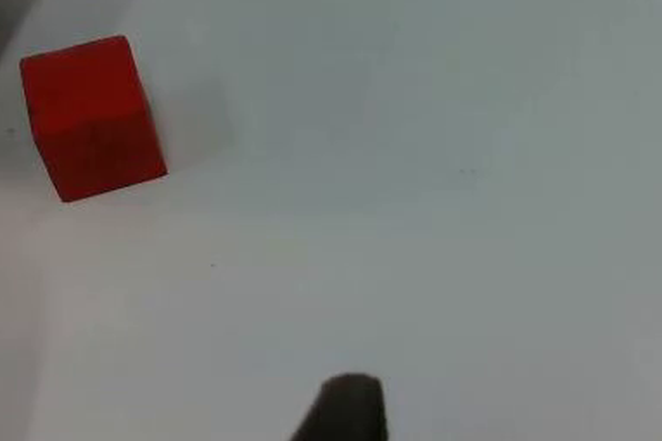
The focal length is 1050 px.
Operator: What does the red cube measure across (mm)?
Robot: 48 mm
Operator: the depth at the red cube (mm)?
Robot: 462 mm
